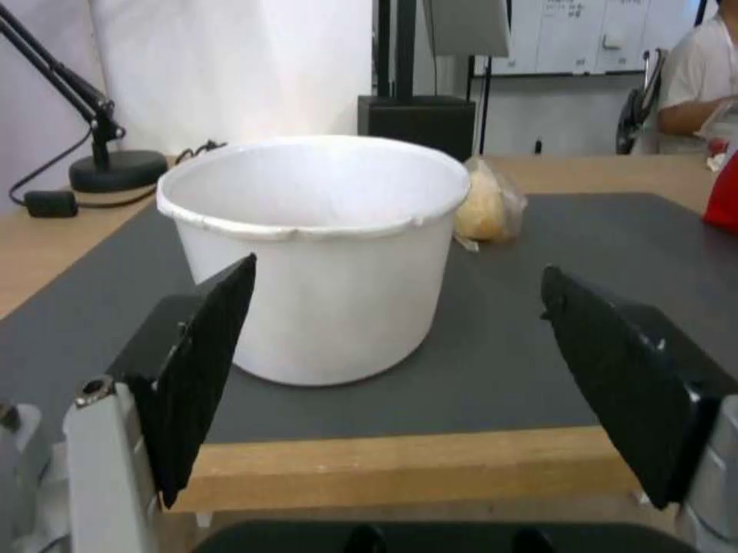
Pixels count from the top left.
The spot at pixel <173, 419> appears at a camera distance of eighty-two millimetres.
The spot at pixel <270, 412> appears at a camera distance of two hundred forty-three millimetres.
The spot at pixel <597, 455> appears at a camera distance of two hundred nineteen millimetres.
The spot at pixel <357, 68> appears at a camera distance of seven hundred eighty millimetres.
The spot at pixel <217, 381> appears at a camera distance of one hundred three millimetres.
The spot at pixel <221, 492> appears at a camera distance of two hundred eleven millimetres.
